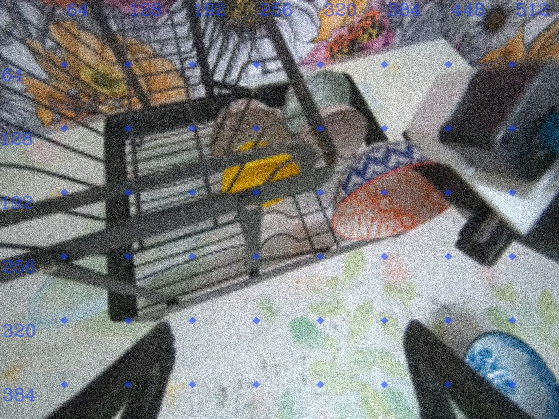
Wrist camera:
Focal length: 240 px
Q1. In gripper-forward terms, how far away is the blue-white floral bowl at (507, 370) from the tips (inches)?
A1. Approx. 4.5 inches

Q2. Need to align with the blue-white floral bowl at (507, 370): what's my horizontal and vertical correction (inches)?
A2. 11.0 inches right; 9.0 inches down

